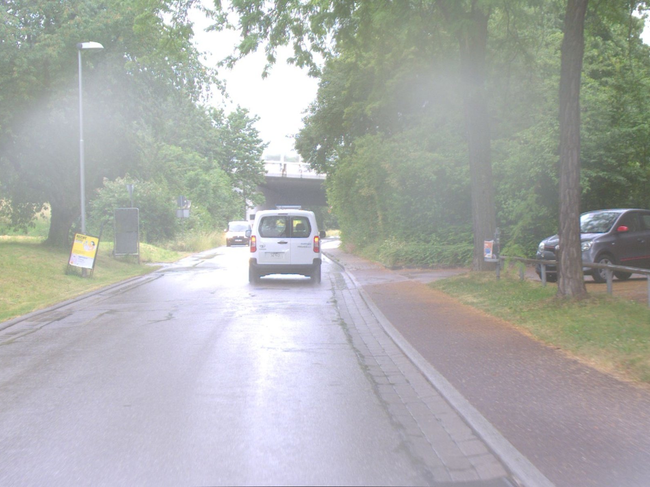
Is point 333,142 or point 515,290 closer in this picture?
point 515,290

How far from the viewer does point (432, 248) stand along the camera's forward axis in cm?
4154

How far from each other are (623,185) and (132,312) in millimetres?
22621

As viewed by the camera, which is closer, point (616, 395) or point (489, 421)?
point (489, 421)

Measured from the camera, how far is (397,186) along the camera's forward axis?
4419cm

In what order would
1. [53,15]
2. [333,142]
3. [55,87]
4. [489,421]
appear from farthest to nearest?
[333,142]
[55,87]
[53,15]
[489,421]

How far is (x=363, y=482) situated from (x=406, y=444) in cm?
143

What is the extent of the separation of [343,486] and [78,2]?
35.2 meters

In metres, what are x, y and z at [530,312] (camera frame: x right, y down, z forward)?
(2.84, 0.95, 19.30)

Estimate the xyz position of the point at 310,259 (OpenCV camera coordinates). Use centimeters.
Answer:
(-33, 40, 3333)

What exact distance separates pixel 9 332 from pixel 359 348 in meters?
5.83

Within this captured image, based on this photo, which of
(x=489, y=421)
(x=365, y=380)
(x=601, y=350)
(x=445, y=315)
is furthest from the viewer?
(x=445, y=315)

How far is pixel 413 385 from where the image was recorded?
12.7 metres

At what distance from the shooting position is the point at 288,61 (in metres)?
34.7

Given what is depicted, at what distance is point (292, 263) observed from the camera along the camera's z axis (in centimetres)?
3331

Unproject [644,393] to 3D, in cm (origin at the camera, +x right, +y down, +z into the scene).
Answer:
(255, 120, 1117)

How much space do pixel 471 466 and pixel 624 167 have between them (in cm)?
3284

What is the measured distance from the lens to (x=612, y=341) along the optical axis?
48.0ft

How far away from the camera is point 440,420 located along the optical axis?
405 inches

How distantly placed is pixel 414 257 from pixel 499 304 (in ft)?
67.2

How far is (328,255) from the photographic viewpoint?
110 ft

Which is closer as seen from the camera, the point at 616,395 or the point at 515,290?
the point at 616,395

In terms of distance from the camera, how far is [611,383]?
38.9ft
